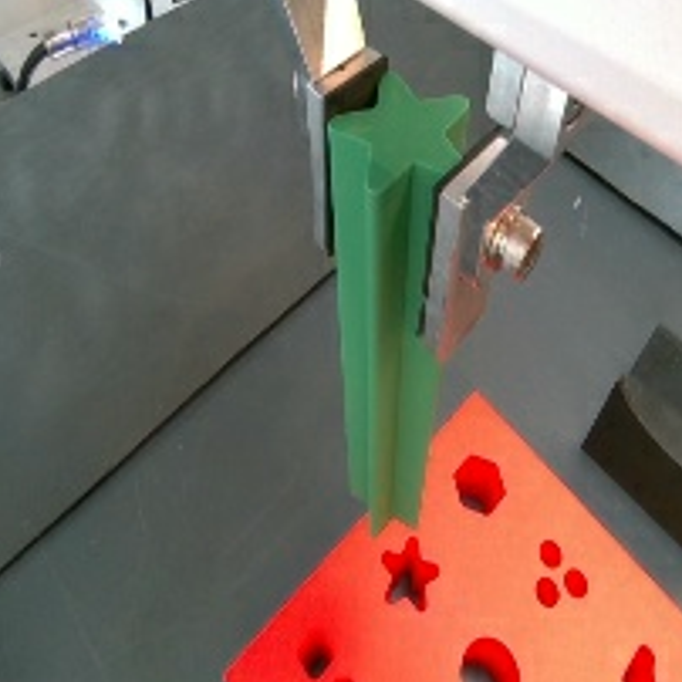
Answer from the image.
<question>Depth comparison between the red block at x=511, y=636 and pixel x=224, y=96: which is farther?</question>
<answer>pixel x=224, y=96</answer>
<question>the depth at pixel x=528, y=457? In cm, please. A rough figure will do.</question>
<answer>37</answer>
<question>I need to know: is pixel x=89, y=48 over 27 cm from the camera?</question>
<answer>Yes.</answer>
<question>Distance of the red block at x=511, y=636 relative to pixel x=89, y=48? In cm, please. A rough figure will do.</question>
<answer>60</answer>
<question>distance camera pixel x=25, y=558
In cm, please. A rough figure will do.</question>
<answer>39</answer>
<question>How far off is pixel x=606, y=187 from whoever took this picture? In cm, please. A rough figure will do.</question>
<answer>58</answer>
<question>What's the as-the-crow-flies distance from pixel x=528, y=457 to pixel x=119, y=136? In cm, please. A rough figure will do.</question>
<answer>36</answer>
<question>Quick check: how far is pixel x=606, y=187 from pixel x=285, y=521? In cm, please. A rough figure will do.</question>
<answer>44</answer>
